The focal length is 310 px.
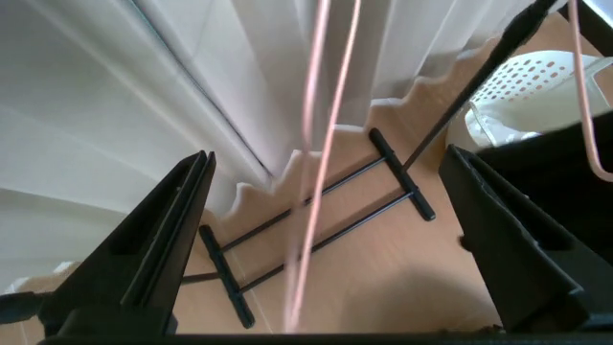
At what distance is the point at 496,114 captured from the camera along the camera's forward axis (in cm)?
118.9

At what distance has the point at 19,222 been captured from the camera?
0.731 m

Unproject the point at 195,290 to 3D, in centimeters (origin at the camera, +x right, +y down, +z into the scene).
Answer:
(-39.9, 43.2, 114.1)

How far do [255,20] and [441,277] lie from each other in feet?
3.259

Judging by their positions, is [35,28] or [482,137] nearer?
[35,28]

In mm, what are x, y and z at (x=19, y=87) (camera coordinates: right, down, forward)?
(-386, -115, 420)

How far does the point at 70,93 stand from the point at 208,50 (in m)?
0.218

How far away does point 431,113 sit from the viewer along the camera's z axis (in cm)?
124.9

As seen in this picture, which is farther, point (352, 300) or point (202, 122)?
point (352, 300)

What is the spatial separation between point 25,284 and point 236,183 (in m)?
0.844

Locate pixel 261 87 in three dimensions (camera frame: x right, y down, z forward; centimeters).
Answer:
(-10.1, -19.7, 72.4)

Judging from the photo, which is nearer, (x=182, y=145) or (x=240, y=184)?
(x=182, y=145)

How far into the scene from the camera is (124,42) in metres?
0.424

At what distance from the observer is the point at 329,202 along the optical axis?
46.76 inches

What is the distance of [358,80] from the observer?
93.6 cm

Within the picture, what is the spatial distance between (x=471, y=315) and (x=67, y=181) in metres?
1.205

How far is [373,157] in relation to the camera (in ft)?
3.995

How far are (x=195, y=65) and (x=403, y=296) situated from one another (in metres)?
0.971

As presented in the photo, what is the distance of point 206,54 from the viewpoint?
50.9 centimetres

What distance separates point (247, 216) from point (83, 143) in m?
0.687

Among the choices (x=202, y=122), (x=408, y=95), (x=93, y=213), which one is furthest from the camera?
(x=408, y=95)

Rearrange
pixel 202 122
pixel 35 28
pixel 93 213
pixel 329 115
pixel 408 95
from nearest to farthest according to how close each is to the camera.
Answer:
pixel 35 28, pixel 202 122, pixel 93 213, pixel 329 115, pixel 408 95

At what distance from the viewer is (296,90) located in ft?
2.563
